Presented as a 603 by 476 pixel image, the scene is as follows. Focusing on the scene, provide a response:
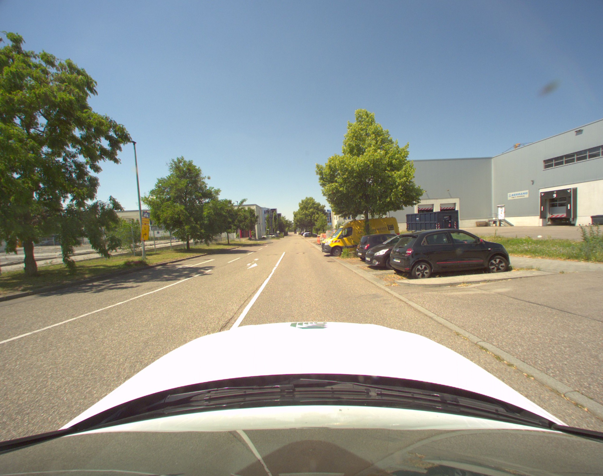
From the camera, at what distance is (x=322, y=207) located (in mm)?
64176

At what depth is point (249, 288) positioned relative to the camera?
285 inches

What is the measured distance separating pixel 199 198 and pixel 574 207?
4155 cm

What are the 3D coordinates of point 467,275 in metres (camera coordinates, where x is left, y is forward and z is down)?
(-4.76, 6.66, 1.13)

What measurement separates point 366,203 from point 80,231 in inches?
541

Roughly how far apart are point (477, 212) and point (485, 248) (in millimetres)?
37905

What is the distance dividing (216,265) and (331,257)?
7738 mm

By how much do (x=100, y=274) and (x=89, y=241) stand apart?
6.19ft

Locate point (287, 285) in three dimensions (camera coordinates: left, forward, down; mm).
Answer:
(599, 7516, 1589)

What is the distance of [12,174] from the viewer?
22.9ft

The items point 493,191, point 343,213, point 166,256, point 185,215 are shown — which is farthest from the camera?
point 493,191

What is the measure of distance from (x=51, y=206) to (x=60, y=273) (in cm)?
316

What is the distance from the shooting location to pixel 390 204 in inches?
500

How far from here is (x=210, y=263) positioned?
15055 mm

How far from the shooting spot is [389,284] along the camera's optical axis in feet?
22.3

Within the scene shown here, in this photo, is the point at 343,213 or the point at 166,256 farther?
the point at 166,256

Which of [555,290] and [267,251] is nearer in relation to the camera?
[555,290]

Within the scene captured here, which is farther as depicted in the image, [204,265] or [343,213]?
[343,213]

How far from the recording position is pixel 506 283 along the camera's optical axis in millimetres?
5786

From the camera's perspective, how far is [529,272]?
6372 mm

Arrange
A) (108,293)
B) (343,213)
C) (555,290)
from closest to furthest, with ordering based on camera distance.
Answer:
1. (555,290)
2. (108,293)
3. (343,213)

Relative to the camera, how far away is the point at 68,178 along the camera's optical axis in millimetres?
9968

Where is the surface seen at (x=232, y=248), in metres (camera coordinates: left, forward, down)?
(9.65, 29.64, 1.52)
